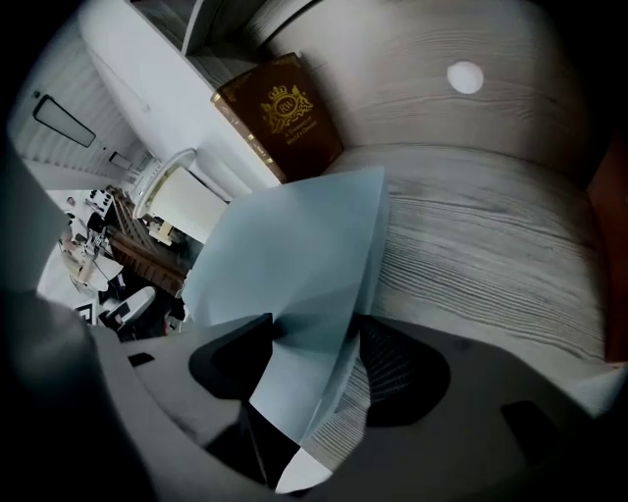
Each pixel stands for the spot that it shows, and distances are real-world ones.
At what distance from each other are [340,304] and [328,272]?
0.075 feet

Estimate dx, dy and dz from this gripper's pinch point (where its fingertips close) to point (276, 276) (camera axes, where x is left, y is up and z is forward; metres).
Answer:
(0.026, 0.030, 0.004)

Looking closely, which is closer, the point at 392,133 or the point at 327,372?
the point at 327,372

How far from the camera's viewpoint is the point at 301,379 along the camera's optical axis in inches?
2.79

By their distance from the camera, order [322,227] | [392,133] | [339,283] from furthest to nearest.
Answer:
[392,133]
[322,227]
[339,283]

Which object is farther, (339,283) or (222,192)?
(222,192)

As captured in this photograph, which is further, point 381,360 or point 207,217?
point 207,217

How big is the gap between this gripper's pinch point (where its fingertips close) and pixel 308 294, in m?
0.023

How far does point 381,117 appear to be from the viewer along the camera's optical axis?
7.70 inches

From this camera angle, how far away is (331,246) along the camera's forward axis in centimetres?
10.5

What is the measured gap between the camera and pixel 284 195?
0.146m

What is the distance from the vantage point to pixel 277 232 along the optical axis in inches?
5.02

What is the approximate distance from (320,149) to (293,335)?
0.952ft

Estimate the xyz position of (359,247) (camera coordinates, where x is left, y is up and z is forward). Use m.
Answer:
(-0.027, -0.001, 0.098)

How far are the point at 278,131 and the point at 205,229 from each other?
29.29 inches

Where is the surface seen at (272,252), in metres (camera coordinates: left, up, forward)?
(0.039, -0.005, 0.121)

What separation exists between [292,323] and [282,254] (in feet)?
0.173

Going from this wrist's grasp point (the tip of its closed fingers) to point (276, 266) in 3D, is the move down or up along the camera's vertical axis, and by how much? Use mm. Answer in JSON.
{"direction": "up", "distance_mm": 38}

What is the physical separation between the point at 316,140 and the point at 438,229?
242mm

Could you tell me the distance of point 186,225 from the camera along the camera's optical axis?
2.023ft

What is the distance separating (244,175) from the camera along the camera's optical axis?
0.748m

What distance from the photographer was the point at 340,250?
0.101 meters

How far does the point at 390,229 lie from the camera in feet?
0.514

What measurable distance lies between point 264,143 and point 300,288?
0.215 meters

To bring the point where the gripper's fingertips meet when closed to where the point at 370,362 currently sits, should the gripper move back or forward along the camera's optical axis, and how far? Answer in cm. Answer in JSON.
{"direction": "back", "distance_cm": 3.4}

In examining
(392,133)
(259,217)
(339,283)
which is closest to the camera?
(339,283)

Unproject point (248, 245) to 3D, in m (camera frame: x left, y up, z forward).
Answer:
(0.068, 0.001, 0.135)
